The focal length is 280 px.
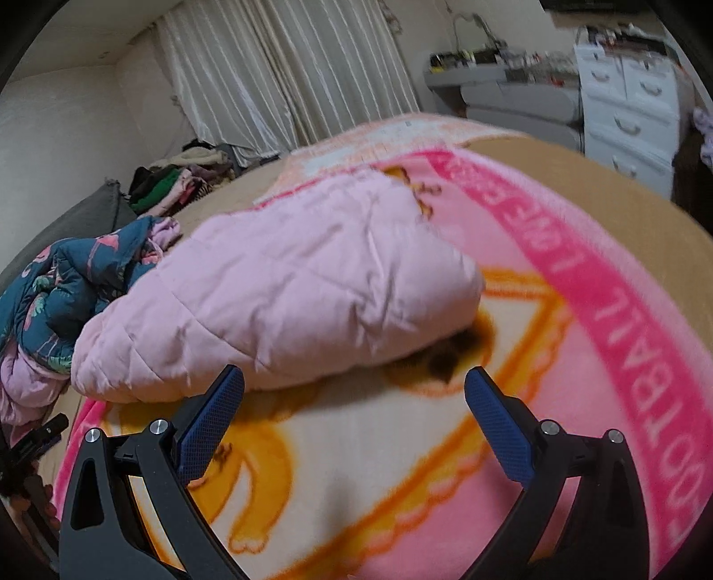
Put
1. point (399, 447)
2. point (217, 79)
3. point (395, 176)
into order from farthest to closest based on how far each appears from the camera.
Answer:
1. point (217, 79)
2. point (395, 176)
3. point (399, 447)

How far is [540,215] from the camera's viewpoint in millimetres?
273

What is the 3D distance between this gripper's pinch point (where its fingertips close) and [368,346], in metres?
0.049

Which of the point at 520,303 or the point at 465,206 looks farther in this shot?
the point at 465,206

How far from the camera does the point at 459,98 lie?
1924mm

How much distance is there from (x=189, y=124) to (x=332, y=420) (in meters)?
2.982

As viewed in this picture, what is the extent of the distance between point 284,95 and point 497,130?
214.4 centimetres

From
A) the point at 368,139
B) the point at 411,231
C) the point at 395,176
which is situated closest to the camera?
the point at 411,231

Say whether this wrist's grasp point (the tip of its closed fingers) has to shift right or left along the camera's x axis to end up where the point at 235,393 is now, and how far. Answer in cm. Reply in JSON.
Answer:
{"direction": "left", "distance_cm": 4.9}

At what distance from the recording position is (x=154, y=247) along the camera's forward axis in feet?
2.671

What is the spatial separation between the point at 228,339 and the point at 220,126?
2.774 m

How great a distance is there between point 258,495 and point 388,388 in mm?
134

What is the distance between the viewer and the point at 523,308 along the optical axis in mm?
196

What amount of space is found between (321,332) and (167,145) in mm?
3062

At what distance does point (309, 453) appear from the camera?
0.175 m

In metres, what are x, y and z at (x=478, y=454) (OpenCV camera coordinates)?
(0.077, 0.100, 0.136)

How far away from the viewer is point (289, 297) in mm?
180

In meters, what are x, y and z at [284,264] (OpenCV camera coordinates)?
(-0.054, -0.022, 0.206)

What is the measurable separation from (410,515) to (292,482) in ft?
0.287

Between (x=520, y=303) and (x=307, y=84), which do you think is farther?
(x=307, y=84)

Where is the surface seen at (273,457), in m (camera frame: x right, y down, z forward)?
(-0.063, 0.128, 0.180)

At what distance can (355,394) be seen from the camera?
0.203 metres

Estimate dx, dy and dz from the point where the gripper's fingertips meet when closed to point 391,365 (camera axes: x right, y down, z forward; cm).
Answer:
(2.8, 2.1, 8.2)

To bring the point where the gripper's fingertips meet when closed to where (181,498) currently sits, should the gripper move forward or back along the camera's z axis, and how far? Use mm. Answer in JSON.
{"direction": "back", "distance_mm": 91}

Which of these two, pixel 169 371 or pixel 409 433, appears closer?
pixel 409 433

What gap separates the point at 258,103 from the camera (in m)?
1.993

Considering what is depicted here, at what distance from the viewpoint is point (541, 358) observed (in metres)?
0.158
